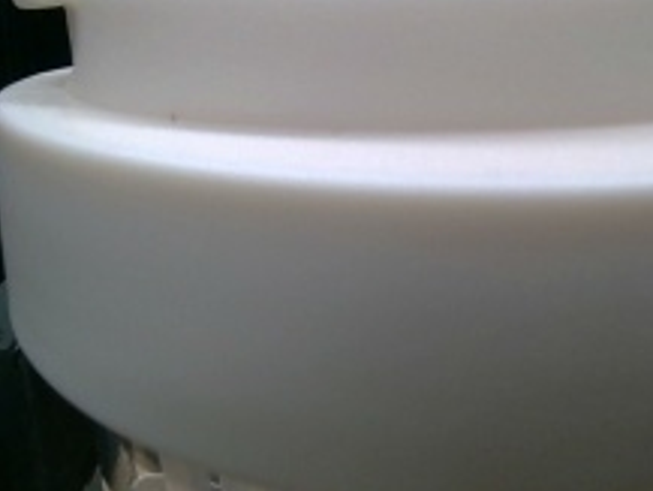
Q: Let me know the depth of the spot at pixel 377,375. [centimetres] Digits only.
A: 5.0
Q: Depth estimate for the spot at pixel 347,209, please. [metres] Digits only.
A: 0.046
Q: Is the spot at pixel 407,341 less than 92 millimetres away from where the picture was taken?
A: Yes.
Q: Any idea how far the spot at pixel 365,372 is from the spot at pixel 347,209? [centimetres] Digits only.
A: 1.3
